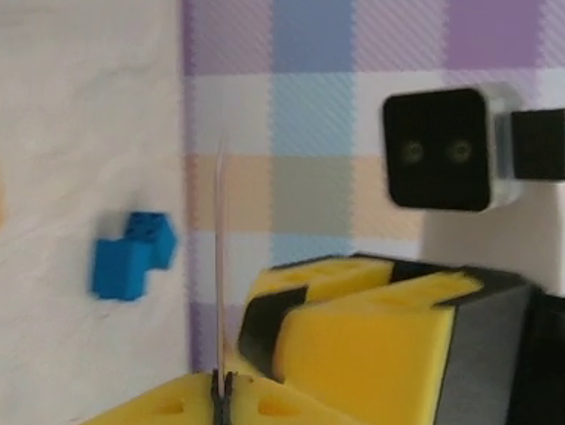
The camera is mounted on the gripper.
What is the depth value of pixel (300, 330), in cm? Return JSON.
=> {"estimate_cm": 13.9}
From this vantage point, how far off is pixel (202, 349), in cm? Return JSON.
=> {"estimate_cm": 72.9}
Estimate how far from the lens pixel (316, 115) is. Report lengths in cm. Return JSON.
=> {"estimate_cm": 65.0}
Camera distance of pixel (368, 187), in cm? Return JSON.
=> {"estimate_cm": 65.7}
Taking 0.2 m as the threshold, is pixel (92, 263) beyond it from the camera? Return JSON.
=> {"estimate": true}
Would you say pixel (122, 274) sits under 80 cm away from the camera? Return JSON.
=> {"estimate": true}
